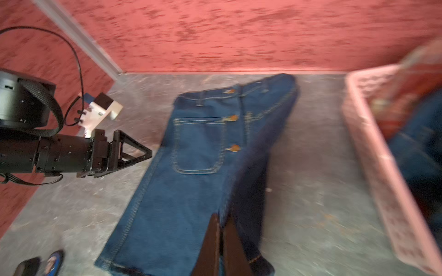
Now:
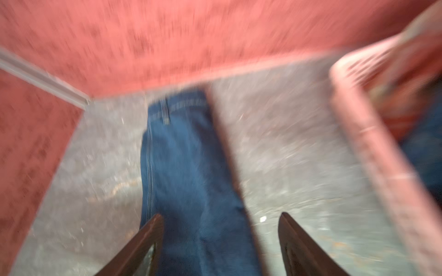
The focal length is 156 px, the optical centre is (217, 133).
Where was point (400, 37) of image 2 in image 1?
[399, 65]
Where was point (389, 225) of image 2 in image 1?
[370, 206]
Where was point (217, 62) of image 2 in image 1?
[248, 62]
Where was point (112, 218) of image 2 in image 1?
[133, 172]
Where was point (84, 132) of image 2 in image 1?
[113, 98]
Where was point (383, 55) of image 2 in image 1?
[385, 77]
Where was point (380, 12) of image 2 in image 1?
[389, 48]
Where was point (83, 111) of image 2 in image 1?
[113, 80]
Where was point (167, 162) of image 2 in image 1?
[191, 133]
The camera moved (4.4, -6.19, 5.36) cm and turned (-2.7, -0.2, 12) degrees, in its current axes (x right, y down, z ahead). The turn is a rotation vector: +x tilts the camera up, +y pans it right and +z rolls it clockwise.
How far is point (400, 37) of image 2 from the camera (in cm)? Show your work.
In image 1: (399, 65)
Lens distortion: small, but non-square pixels can throw off triangulation
Depth ≈ 17.1 cm
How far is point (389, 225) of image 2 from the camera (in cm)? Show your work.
In image 1: (370, 206)
Lens distortion: small, but non-square pixels can throw off triangulation
Depth ≈ 18.9 cm
